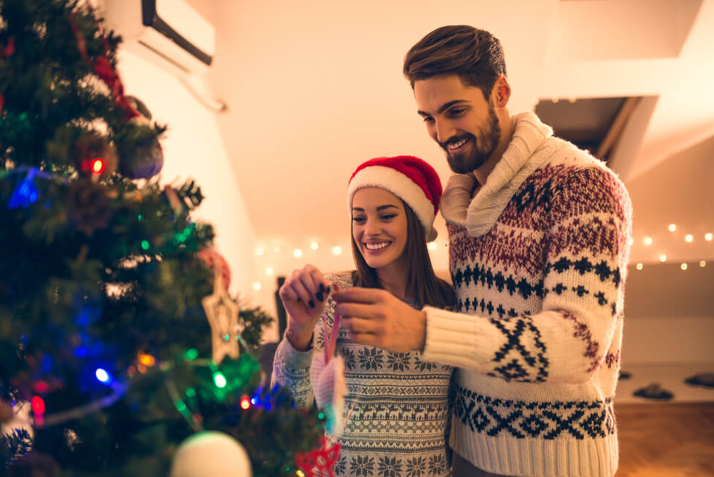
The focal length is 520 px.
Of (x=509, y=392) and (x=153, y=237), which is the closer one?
(x=153, y=237)

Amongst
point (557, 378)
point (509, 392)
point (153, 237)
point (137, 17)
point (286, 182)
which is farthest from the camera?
point (286, 182)

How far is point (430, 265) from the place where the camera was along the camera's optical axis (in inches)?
47.7

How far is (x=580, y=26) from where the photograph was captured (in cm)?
272

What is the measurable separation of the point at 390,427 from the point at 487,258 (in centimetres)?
39

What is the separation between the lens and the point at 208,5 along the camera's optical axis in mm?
2626

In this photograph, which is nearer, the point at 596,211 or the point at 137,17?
the point at 596,211

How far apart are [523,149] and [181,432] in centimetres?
79

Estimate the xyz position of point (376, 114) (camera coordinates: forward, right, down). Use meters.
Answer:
(3.25, 0.13, -0.78)

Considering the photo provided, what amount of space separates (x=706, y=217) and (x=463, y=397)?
3.68 m

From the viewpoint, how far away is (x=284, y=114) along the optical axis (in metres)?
3.25

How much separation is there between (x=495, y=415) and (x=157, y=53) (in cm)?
195

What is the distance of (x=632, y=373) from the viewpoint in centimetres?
414

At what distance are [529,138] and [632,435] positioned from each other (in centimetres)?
276

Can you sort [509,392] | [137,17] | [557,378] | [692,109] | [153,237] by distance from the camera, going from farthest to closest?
[692,109]
[137,17]
[509,392]
[557,378]
[153,237]

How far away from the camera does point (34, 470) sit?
0.43 metres

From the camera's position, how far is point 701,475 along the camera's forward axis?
8.43 ft

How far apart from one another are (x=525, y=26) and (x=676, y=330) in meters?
3.14

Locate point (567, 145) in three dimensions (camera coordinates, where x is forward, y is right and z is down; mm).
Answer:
(1014, 415, -184)

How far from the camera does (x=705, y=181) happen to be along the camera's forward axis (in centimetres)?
364

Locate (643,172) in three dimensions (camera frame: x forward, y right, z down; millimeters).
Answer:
(3575, 1990, -460)

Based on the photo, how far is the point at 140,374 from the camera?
0.49m

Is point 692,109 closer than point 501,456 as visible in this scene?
No
